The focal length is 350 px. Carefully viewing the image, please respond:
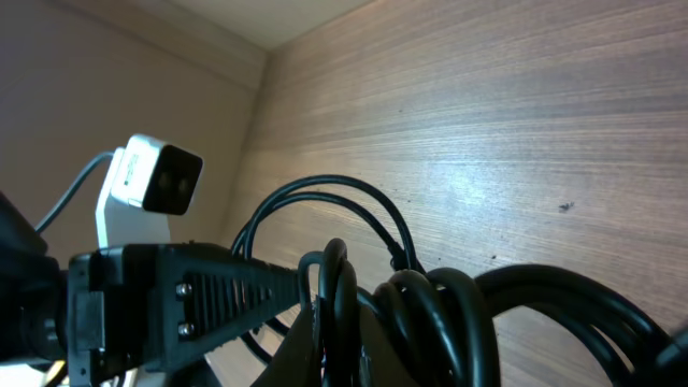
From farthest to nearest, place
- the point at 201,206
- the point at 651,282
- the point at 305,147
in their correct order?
the point at 201,206 → the point at 305,147 → the point at 651,282

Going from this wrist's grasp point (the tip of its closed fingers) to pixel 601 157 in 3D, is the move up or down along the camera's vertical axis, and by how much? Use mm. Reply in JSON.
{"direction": "up", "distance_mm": 64}

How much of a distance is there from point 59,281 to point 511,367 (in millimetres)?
351

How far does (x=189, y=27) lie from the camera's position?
81.4cm

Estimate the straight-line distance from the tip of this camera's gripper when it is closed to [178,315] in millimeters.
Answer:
125

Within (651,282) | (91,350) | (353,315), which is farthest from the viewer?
(651,282)

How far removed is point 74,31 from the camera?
2.293ft

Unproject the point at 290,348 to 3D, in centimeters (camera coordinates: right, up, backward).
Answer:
(-1.0, -3.0, -6.7)

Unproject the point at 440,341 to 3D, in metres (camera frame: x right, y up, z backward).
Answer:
(0.024, -0.036, -0.085)

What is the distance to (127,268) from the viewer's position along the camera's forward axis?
17.2cm

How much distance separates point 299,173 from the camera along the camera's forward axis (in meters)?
0.667

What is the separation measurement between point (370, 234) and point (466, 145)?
17.5 centimetres

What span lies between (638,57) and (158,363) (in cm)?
40.7

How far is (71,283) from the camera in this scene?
0.542ft

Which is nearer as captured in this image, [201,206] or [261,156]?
[261,156]

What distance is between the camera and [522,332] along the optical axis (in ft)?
1.009

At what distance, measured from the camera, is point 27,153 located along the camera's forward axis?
2.220 ft

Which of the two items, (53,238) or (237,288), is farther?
(53,238)

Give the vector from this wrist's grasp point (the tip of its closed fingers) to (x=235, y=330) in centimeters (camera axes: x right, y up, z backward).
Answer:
(-5.5, -3.8, -8.8)

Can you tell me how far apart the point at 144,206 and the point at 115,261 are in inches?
1.45

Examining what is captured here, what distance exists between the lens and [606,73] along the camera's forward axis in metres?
0.300

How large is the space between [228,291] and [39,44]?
792 millimetres

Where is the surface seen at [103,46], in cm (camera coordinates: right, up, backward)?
(-50.0, 30.8, -72.8)

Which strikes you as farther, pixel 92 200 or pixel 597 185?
pixel 92 200

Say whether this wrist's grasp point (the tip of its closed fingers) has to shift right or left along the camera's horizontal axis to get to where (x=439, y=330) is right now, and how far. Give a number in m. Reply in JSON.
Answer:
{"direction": "right", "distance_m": 0.025}

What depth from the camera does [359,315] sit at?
84 mm

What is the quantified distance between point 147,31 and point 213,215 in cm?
44.8
